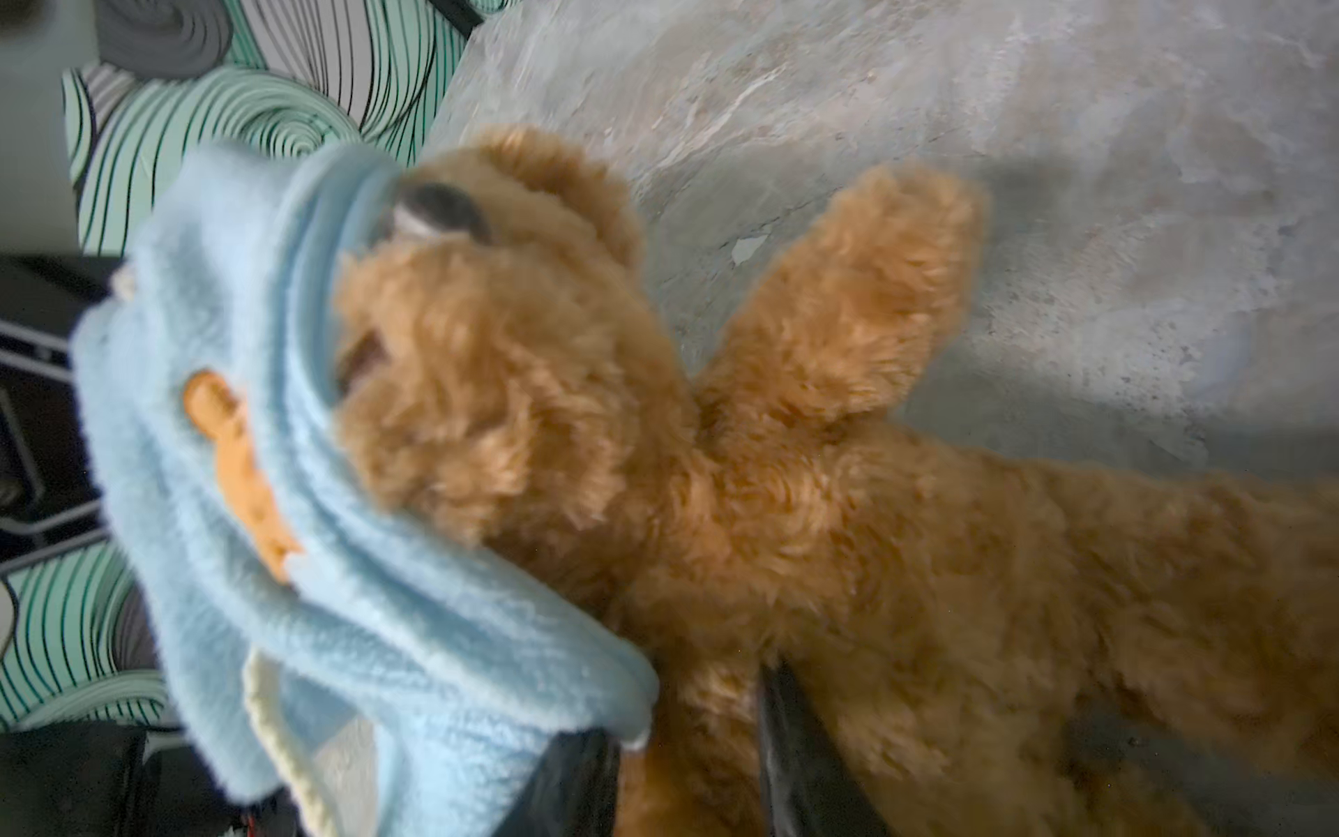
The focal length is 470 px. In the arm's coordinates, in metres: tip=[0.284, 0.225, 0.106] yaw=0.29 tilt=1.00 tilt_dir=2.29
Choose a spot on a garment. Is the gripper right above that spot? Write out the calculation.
Garment: at (411, 632)
Spot straight below the gripper: (683, 680)
Gap right in the picture ≈ -0.021 m
Gap up in the picture ≈ 0.008 m
Picture right, in the arm's axes = (cos(yaw), sin(yaw)) = (cos(0.29), sin(0.29)) = (0.958, 0.286)
Picture up, in the arm's axes = (-sin(yaw), cos(yaw)) = (-0.286, 0.958)
Move = gap right · picture right + gap up · picture up = -0.021 · (0.958, 0.286) + 0.008 · (-0.286, 0.958) = (-0.022, 0.002) m
Target = tip + move = (0.284, 0.225) + (-0.022, 0.002) = (0.262, 0.227) m
Length of the move = √((-0.022)² + 0.002²) = 0.022 m
Lined up (within 0.02 m)? 0.022 ≥ 0.02, so no
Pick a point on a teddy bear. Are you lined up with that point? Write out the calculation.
Teddy bear: at (969, 591)
Spot straight below the gripper: (683, 680)
Gap right in the picture ≈ 0.052 m
Gap up in the picture ≈ 0.016 m
Picture right, in the arm's axes = (cos(yaw), sin(yaw)) = (cos(0.29), sin(0.29)) = (0.958, 0.286)
Picture up, in the arm's axes = (-sin(yaw), cos(yaw)) = (-0.286, 0.958)
Move = gap right · picture right + gap up · picture up = 0.052 · (0.958, 0.286) + 0.016 · (-0.286, 0.958) = (0.045, 0.030) m
Target = tip + move = (0.284, 0.225) + (0.045, 0.030) = (0.329, 0.255) m
Length of the move = √(0.045² + 0.030²) = 0.054 m
Lined up (within 0.02 m)? 0.054 ≥ 0.02, so no
